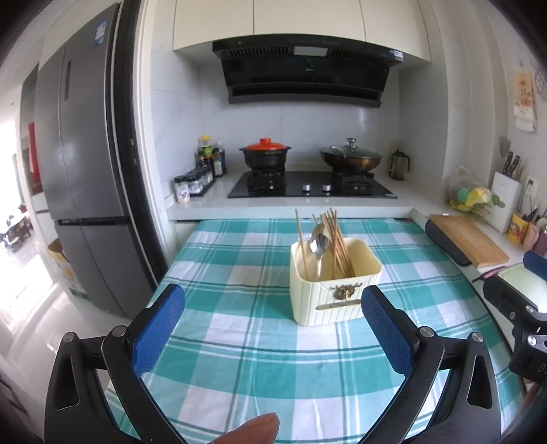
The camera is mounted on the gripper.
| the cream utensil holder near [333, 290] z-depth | 33.2 centimeters |
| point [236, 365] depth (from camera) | 30.5 centimeters |
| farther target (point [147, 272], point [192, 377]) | point [147, 272] |
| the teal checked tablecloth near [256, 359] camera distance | 31.9 centimeters |
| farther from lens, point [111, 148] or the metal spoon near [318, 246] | point [111, 148] |
